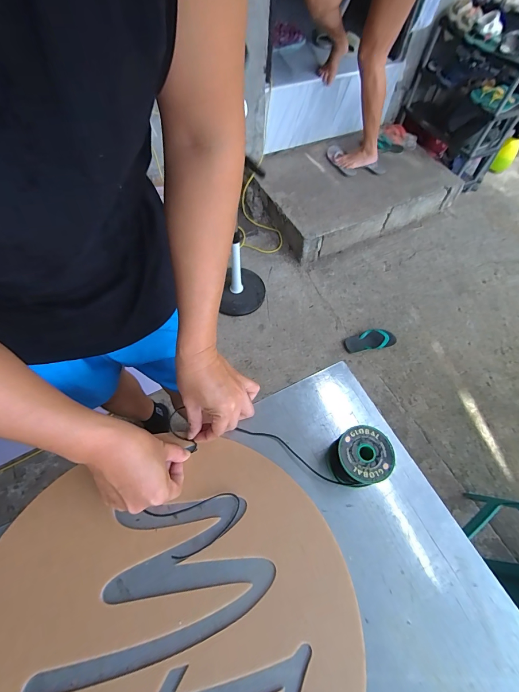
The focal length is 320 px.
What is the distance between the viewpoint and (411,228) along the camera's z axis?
173.7cm

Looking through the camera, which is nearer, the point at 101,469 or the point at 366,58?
the point at 101,469

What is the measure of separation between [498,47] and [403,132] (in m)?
0.47

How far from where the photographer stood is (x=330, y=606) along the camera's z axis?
0.37 meters

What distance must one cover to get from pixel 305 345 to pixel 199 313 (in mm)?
1048

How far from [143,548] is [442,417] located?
4.094 ft

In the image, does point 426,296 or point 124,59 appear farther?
point 426,296

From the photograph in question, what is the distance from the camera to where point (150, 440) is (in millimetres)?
375

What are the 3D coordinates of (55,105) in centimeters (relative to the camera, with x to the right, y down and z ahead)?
(-12.4, -14.6, 19.6)

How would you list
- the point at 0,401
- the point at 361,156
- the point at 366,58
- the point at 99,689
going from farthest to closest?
the point at 361,156, the point at 366,58, the point at 99,689, the point at 0,401

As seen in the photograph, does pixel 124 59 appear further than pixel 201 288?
No

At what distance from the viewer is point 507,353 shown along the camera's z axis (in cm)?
145.4

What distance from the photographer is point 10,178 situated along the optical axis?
0.711 ft

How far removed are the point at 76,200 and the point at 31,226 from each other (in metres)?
0.04

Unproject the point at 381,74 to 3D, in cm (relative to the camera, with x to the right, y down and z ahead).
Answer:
(52.2, -116.4, 137.9)

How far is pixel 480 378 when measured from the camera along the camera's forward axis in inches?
55.72

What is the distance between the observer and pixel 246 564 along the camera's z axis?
0.40m

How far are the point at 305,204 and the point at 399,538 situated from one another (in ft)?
4.91

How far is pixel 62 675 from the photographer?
344 mm

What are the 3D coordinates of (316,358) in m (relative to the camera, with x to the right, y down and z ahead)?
(0.242, 0.055, 1.376)

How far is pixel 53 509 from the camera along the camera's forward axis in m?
0.41

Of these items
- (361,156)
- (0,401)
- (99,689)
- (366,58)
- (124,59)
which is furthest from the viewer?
(361,156)

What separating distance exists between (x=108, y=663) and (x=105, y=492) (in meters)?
0.18
